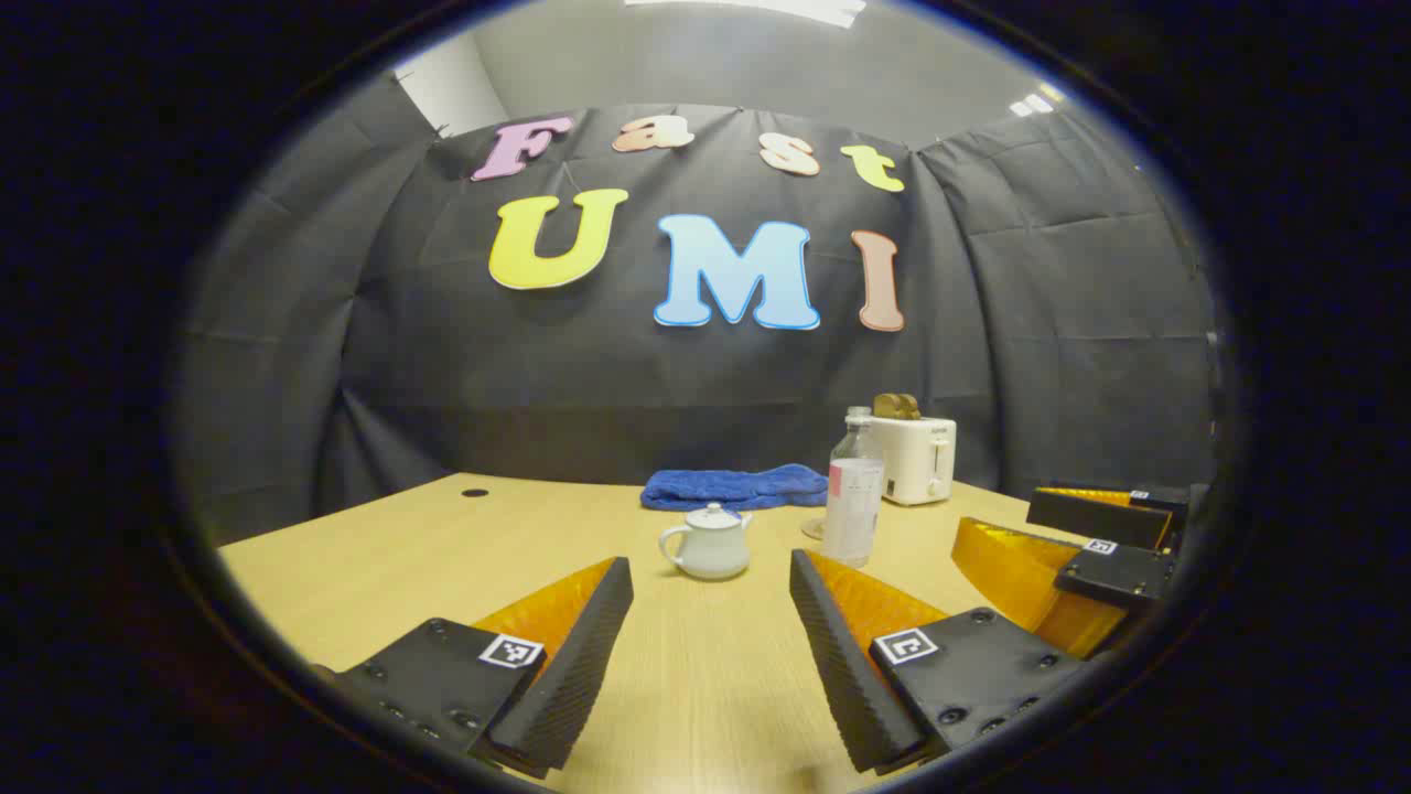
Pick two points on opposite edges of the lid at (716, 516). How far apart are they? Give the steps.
True size ≈ 5.9 cm
Opposite edges: (686, 516), (740, 516)
Size in pixels = 740 - 686 = 54 px
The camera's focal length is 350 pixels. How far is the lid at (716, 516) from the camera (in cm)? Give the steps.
Distance = focal length × true size / size in pixels = 350 × 5.9 / 54 = 38.2 cm
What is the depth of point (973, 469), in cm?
73.1
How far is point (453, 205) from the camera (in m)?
0.707
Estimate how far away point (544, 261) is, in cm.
70.0
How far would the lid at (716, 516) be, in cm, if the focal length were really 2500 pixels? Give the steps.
Distance = focal length × true size / size in pixels = 2500 × 5.9 / 54 = 273.1 cm
